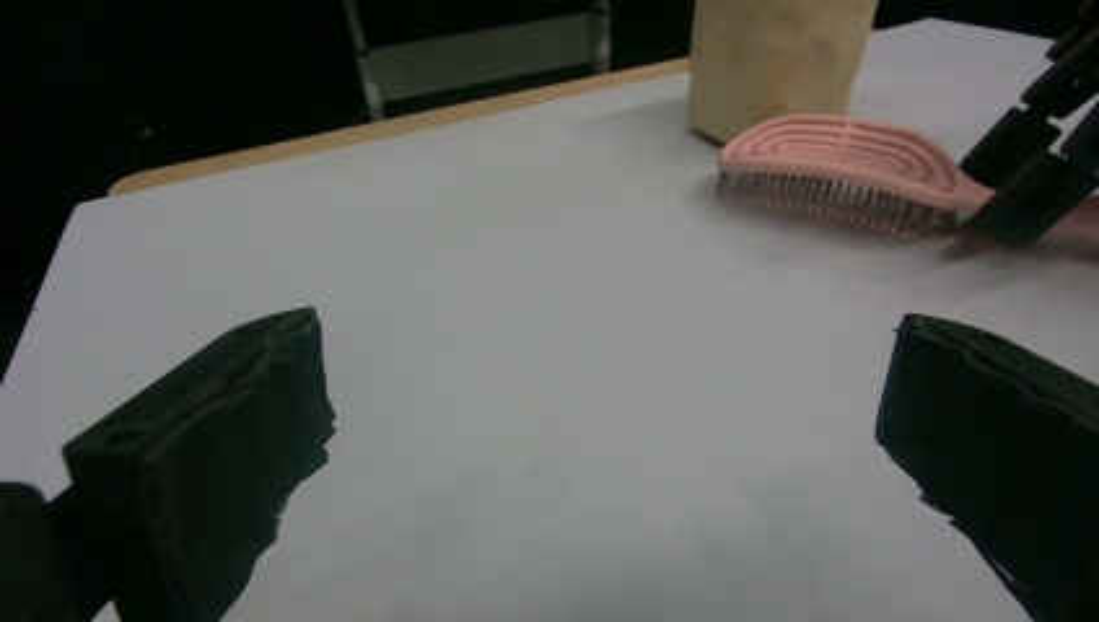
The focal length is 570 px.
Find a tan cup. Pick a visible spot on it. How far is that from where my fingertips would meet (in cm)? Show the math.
Where the fingertips would meet: pixel (597, 349), depth ≈ 11.4 cm
Tan cup: pixel (776, 47), depth ≈ 30.9 cm
Ahead = object depth - fingertip depth = 30.9 - 11.4 = 19.5 cm
Right of the fingertips ≈ 11.6 cm
Down from the fingertips ≈ -15.3 cm
Total distance = √(ahead² + right² + down²) = √(19.5² + 11.6² + (-15.3)²) = 27.4 cm
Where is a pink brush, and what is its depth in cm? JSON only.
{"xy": [846, 172], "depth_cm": 27.3}
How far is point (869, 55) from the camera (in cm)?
51.8
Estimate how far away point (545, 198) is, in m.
0.333
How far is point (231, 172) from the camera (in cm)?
39.0
